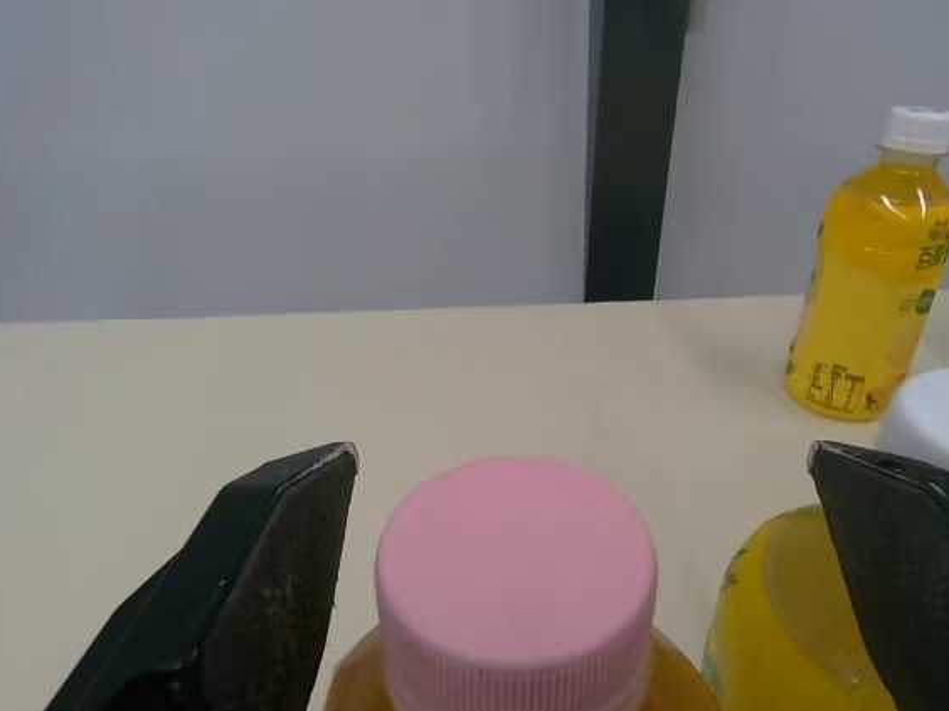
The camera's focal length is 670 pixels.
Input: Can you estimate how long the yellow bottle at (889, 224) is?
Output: About 0.156 m
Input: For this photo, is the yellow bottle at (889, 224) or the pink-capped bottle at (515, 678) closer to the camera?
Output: The pink-capped bottle
